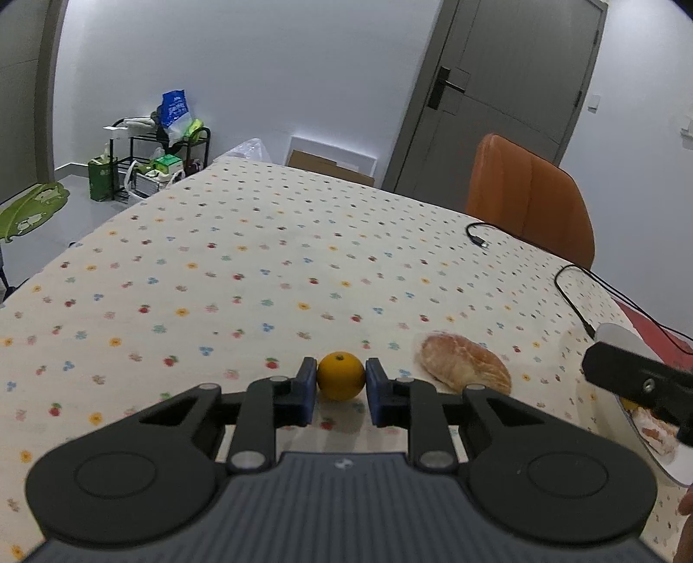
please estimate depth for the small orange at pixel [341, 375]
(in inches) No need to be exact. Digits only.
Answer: 6
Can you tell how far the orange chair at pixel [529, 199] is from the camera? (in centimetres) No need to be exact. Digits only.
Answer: 64
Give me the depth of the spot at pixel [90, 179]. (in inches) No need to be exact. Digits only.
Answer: 59
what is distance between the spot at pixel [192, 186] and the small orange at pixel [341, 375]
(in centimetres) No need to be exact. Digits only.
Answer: 30
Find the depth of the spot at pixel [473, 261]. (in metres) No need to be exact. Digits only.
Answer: 0.36
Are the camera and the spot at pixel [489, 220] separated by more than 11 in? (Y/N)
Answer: Y
